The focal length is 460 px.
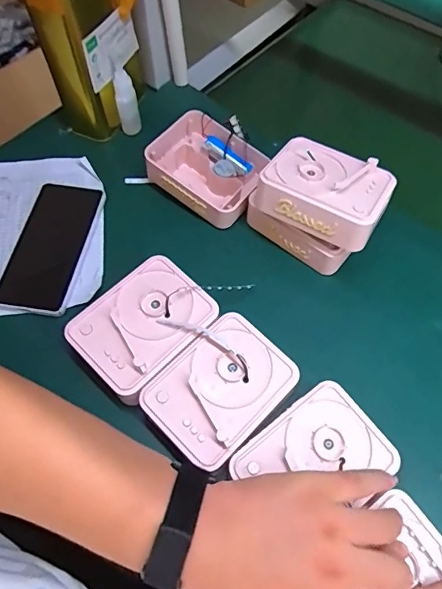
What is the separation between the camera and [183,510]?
0.978 ft

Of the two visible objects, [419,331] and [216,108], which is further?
[216,108]

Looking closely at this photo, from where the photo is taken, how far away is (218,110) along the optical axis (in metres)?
0.733

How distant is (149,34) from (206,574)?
1.898 ft

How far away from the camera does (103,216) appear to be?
0.567m

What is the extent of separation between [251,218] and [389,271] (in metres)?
0.175

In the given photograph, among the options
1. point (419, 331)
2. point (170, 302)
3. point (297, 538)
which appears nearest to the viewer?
point (297, 538)

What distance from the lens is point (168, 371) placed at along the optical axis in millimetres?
426

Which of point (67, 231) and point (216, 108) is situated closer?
point (67, 231)

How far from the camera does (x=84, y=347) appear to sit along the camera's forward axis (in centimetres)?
44.0

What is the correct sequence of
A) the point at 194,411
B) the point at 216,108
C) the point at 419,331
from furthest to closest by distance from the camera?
the point at 216,108 > the point at 419,331 > the point at 194,411

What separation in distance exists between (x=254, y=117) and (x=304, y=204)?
1.374ft

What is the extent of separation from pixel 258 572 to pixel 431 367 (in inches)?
11.47

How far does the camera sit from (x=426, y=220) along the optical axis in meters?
0.568

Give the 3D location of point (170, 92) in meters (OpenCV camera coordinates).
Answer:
(-0.073, -0.292, 0.659)

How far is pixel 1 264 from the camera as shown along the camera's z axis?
0.512 meters

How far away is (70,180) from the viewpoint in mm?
568

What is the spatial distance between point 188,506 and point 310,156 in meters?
0.351

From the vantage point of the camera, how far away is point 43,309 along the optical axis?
48.5 centimetres

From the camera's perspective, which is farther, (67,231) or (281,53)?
(281,53)

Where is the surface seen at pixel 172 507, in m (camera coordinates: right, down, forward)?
(-0.030, 0.134, 0.298)

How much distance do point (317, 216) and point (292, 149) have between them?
0.092 meters

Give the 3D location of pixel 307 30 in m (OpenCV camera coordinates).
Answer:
(0.157, -0.481, 0.808)
